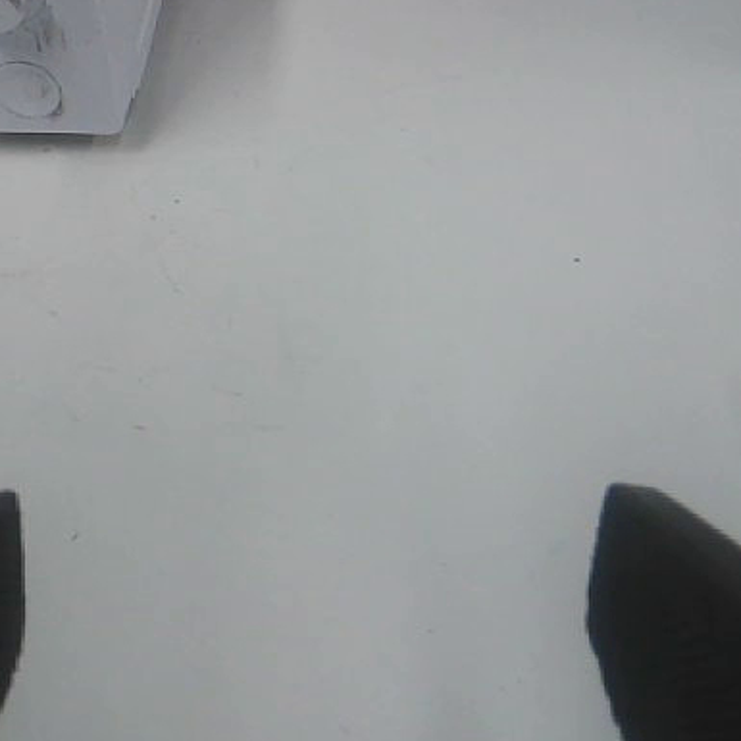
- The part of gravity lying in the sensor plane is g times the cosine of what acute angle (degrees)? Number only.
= 53
